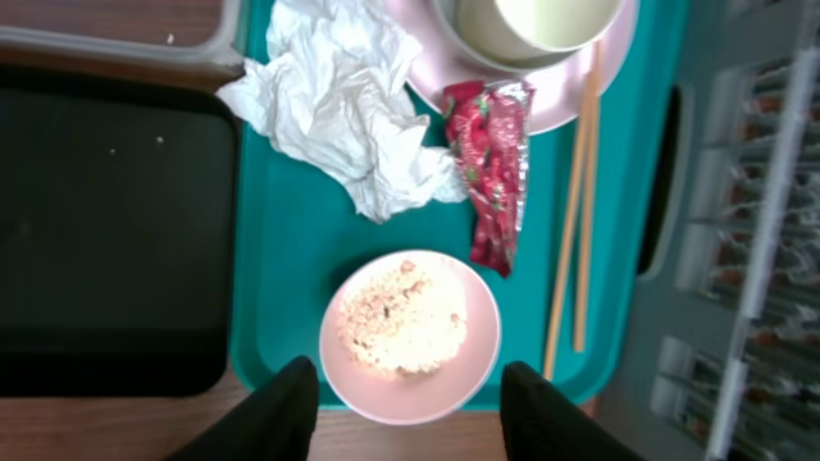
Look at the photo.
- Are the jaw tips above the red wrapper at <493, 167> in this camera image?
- no
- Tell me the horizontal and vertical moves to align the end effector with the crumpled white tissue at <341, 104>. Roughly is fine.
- left by 0.04 metres and up by 0.03 metres
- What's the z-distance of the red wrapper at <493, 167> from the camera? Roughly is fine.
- 0.27 metres
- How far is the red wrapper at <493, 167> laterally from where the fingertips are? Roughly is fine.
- right by 0.05 metres
